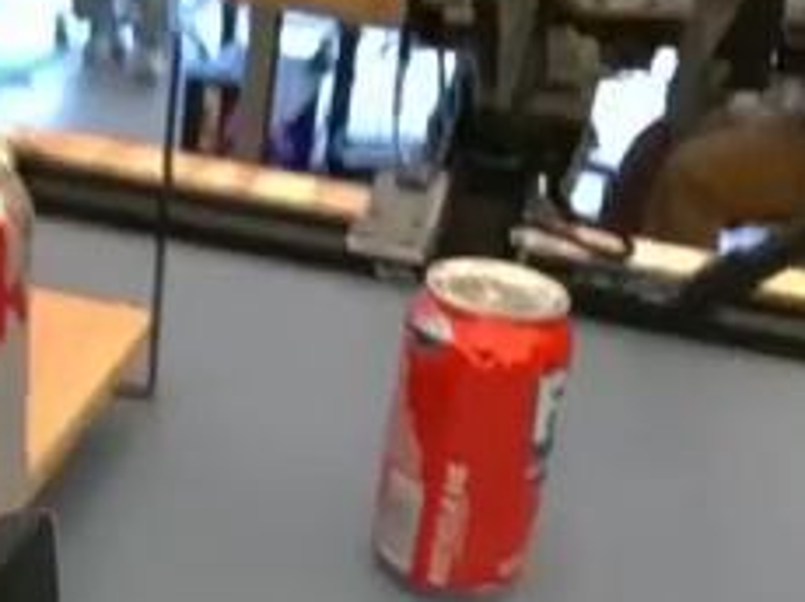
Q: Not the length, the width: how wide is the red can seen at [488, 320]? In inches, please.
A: 2.4 in.
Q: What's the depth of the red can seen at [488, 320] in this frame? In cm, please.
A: 41.7 cm.
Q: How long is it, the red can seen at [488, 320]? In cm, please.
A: 13.6 cm.
